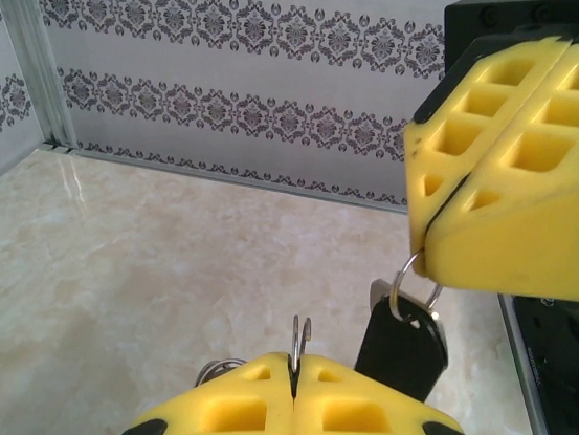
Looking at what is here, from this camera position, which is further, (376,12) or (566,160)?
(376,12)

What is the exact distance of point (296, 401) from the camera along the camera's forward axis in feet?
0.23

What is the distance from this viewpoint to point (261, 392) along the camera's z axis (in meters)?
0.07

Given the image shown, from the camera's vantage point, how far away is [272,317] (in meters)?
0.44

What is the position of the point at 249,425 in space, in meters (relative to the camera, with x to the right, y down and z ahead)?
(-0.007, 0.037, 0.073)

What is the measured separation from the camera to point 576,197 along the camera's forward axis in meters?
0.08

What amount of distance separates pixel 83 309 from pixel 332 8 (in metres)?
0.47

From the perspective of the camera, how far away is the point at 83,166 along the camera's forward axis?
643mm

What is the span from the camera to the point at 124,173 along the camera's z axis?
0.64 metres

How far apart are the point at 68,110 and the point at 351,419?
2.604 ft

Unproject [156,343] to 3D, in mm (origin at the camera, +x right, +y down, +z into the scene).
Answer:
(-132, 125, 405)

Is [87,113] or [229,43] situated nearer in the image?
[229,43]

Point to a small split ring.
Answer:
(414, 283)

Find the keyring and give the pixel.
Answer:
[299,343]

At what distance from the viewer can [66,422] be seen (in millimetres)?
339

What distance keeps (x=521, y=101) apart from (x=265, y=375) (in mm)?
83

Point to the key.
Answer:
(401, 343)

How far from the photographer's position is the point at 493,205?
0.268ft

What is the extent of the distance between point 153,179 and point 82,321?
0.27 metres

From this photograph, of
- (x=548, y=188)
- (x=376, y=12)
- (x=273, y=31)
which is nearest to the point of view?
(x=548, y=188)
